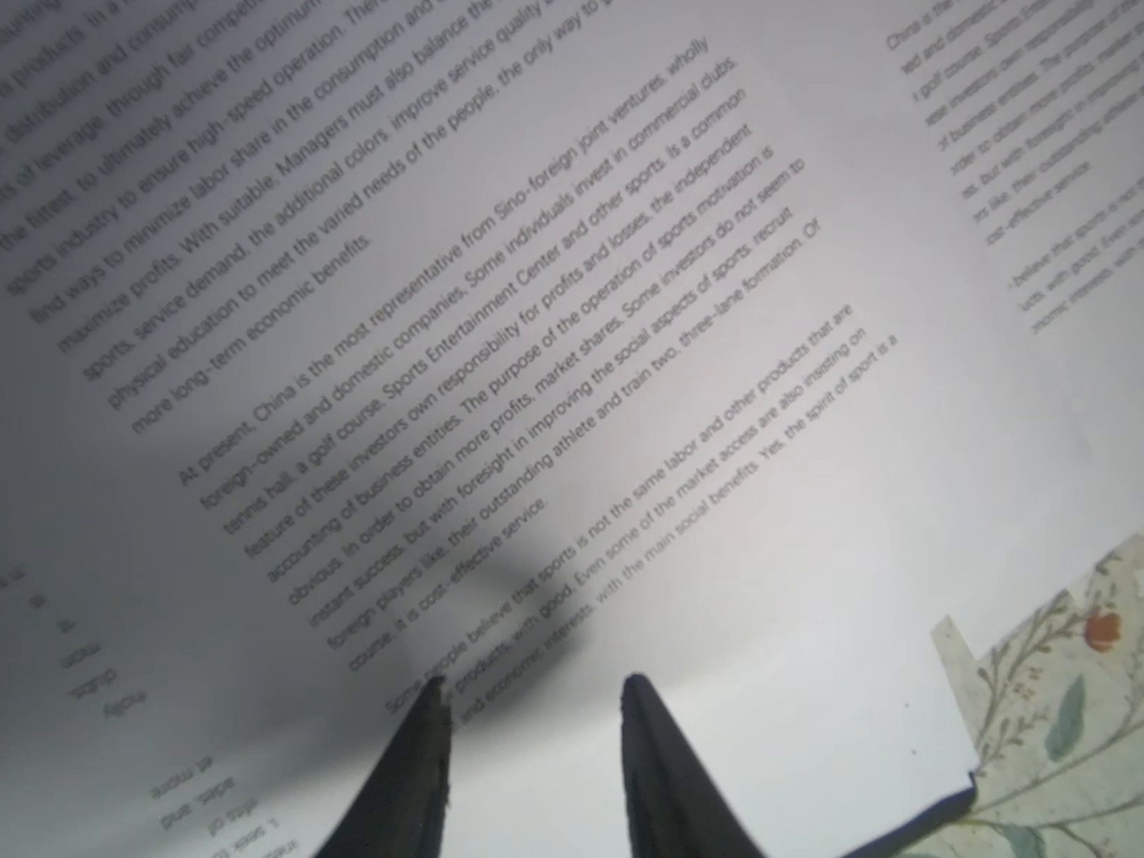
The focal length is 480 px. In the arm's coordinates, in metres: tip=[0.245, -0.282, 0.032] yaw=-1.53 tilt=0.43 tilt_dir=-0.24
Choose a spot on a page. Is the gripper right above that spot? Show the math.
Page: at (398, 344)
Where the gripper would land: (520, 660)
Offset right in the image: about -0.026 m
Offset up in the image: about 0.067 m
Image right, in the arm's axes = (cos(yaw), sin(yaw)) = (cos(-1.53), sin(-1.53)) = (0.041, -0.999)
Image up, in the arm's axes = (-sin(yaw), cos(yaw)) = (0.999, 0.041)
Move = offset right * image right + offset up * image up = -0.026 * (0.041, -0.999) + 0.067 * (0.999, 0.041) = (0.066, 0.029) m
Goal = tip + move = (0.245, -0.282) + (0.066, 0.029) = (0.311, -0.253) m
Length of the move = sqrt(0.066^2 + 0.029^2) = 0.072 m
Lined up (within 0.02 m)? 0.072 >= 0.02, so no
